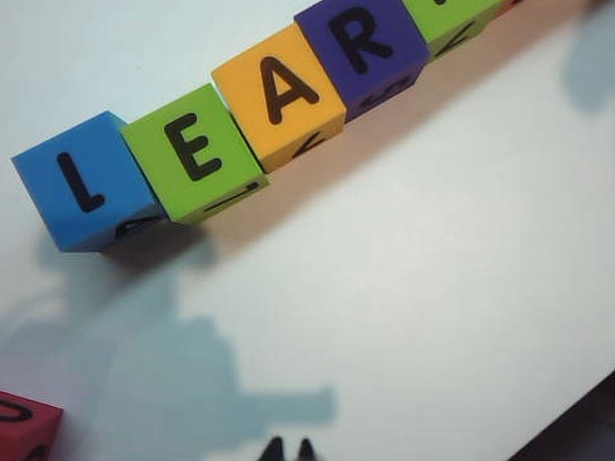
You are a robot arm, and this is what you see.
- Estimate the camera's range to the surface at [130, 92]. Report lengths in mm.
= 329
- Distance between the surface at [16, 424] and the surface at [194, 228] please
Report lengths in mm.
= 129
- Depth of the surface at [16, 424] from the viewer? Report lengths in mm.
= 287
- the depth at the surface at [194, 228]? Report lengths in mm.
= 326
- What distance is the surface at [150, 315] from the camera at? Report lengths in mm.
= 325
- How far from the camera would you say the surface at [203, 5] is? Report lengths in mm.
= 331
